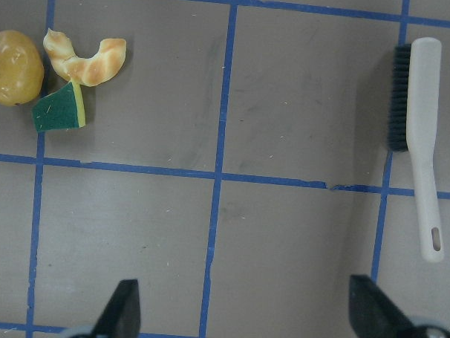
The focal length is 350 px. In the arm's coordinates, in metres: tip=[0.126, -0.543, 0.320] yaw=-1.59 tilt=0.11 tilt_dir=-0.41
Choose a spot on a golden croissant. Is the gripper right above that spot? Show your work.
Golden croissant: pixel (90, 73)
Going straight down, the gripper lands at: (217, 202)
Offset right in the image ≈ -0.159 m
Offset up in the image ≈ 0.174 m
Image right, in the arm's axes = (cos(yaw), sin(yaw)) = (cos(-1.59), sin(-1.59)) = (-0.019, -1.000)
Image up, in the arm's axes = (-sin(yaw), cos(yaw)) = (1.000, -0.019)
Move = offset right × image right + offset up × image up = -0.159 × (-0.019, -1.000) + 0.174 × (1.000, -0.019) = (0.177, 0.156) m
New position = tip + move = (0.126, -0.543) + (0.177, 0.156) = (0.303, -0.387) m
Length of the move = √(0.177² + 0.156²) = 0.236 m
Lined up (within 0.02 m)? 0.236 ≥ 0.02, so no
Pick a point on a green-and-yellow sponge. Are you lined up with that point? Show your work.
Green-and-yellow sponge: pixel (60, 109)
Going straight down, the gripper lands at: (217, 202)
Offset right in the image ≈ -0.196 m
Offset up in the image ≈ 0.127 m
Image right, in the arm's axes = (cos(yaw), sin(yaw)) = (cos(-1.59), sin(-1.59)) = (-0.019, -1.000)
Image up, in the arm's axes = (-sin(yaw), cos(yaw)) = (1.000, -0.019)
Move = offset right × image right + offset up × image up = -0.196 × (-0.019, -1.000) + 0.127 × (1.000, -0.019) = (0.131, 0.194) m
New position = tip + move = (0.126, -0.543) + (0.131, 0.194) = (0.257, -0.349) m
Length of the move = √(0.131² + 0.194²) = 0.234 m
Lined up (within 0.02 m)? 0.234 ≥ 0.02, so no
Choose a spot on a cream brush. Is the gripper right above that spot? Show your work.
Cream brush: pixel (423, 130)
Going straight down, the gripper lands at: (217, 202)
Offset right in the image ≈ 0.261 m
Offset up in the image ≈ 0.089 m
Image right, in the arm's axes = (cos(yaw), sin(yaw)) = (cos(-1.59), sin(-1.59)) = (-0.019, -1.000)
Image up, in the arm's axes = (-sin(yaw), cos(yaw)) = (1.000, -0.019)
Move = offset right × image right + offset up × image up = 0.261 × (-0.019, -1.000) + 0.089 × (1.000, -0.019) = (0.084, -0.263) m
New position = tip + move = (0.126, -0.543) + (0.084, -0.263) = (0.210, -0.806) m
Length of the move = √(0.084² + (-0.263)²) = 0.276 m
Lined up (within 0.02 m)? 0.276 ≥ 0.02, so no
